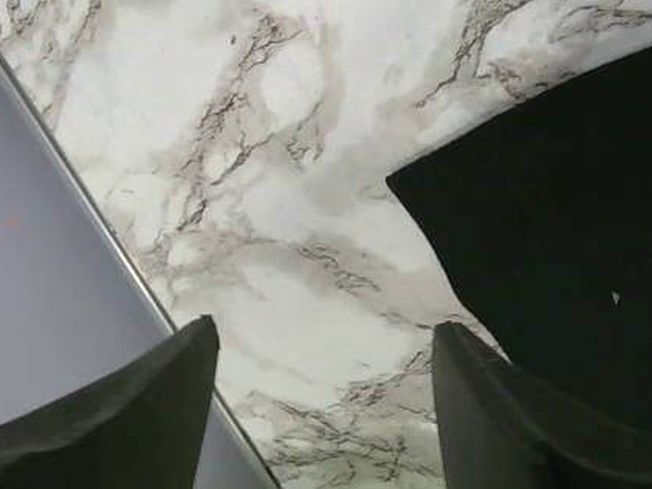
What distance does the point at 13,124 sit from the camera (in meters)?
0.390

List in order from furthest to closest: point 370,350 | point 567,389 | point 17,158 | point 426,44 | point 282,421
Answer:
point 17,158 > point 282,421 > point 370,350 > point 567,389 > point 426,44

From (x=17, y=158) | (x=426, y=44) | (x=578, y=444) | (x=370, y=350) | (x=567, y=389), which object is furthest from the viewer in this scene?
(x=17, y=158)

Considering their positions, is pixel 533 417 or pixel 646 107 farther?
pixel 646 107

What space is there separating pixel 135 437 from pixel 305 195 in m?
0.179

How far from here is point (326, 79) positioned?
231 mm

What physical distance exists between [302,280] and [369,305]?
3.5 centimetres

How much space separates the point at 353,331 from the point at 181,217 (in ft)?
0.344

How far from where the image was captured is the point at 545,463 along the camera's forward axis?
0.215ft

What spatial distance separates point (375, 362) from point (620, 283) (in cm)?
11.8

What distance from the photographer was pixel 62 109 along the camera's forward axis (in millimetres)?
322

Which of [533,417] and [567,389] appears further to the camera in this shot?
[567,389]

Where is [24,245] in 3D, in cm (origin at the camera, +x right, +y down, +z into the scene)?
(-18.3, 0.1, 37.4)

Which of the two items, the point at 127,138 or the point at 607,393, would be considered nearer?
the point at 607,393

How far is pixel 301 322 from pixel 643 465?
240 millimetres

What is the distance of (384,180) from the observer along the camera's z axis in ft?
0.772

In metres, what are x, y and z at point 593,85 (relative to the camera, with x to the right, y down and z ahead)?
(0.081, -0.048, 0.180)

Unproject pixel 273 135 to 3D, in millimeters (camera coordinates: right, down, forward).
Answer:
(-22, -45, 256)

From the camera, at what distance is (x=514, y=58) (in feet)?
0.627

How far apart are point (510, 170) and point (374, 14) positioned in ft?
0.235

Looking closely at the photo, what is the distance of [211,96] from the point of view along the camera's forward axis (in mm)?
265

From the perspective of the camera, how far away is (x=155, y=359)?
0.366 ft

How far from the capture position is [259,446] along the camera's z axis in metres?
0.359
